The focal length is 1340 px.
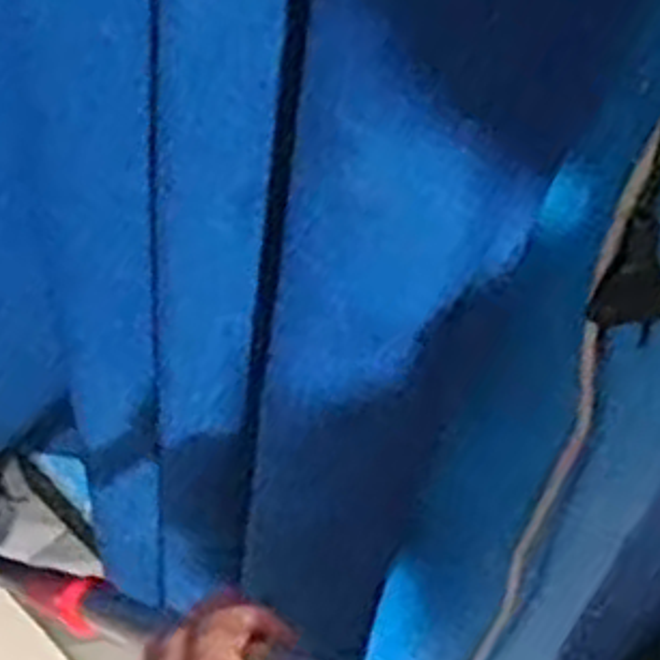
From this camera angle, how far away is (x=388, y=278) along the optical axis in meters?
0.583

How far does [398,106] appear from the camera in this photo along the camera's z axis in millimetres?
550

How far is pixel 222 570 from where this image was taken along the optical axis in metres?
0.898

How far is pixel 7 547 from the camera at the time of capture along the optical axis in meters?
1.379

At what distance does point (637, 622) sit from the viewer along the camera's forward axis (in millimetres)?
1260
